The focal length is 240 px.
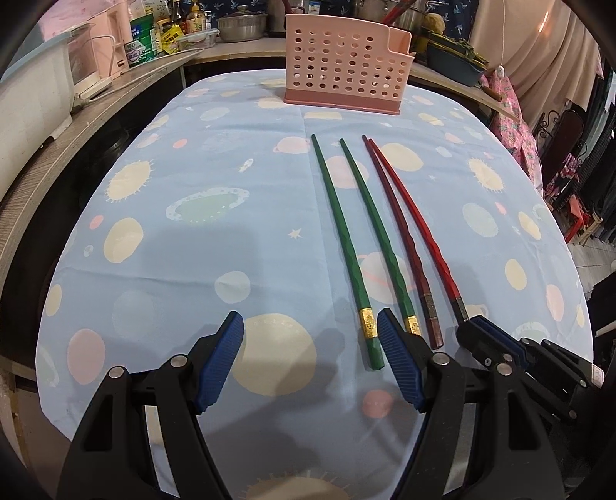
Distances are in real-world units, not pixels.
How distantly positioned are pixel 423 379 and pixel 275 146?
0.797 ft

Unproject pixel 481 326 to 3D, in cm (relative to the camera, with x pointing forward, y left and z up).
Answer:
(12.1, -11.5, -5.1)

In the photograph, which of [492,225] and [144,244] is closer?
[144,244]

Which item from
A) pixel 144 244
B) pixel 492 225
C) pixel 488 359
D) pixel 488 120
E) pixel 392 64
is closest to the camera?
pixel 488 359

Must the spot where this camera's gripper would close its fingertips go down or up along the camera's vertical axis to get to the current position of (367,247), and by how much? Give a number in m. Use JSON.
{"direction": "up", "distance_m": 0.037}

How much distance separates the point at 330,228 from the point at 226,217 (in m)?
0.083

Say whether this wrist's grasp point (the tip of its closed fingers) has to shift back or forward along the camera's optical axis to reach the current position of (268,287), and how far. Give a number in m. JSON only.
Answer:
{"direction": "forward", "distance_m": 0.023}

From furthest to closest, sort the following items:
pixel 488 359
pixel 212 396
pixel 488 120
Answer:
pixel 488 120 → pixel 488 359 → pixel 212 396

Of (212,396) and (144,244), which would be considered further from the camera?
(144,244)

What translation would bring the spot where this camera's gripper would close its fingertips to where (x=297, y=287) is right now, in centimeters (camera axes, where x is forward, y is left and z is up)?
(2.4, 0.7, 1.0)

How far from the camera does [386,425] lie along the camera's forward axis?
10.7 cm

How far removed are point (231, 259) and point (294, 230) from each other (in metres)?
0.051

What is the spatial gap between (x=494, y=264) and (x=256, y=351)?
0.710ft

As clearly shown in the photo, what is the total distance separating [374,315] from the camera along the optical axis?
146 mm

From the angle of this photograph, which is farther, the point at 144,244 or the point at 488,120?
the point at 488,120

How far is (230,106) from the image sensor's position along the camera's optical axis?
296mm

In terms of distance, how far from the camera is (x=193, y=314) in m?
0.138

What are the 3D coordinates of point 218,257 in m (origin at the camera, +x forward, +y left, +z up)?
(0.162, 0.065, -0.005)

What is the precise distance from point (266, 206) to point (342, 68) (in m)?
0.240

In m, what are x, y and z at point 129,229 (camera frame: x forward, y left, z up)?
(0.169, 0.162, 0.018)

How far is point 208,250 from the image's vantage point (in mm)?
164

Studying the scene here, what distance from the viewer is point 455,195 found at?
8.56 inches

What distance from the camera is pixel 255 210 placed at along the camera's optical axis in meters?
0.187

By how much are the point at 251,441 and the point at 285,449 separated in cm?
2.0

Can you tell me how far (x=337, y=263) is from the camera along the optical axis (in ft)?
0.544

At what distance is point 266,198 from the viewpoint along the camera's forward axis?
195 mm

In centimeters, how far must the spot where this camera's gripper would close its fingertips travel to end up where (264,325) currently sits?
3.1
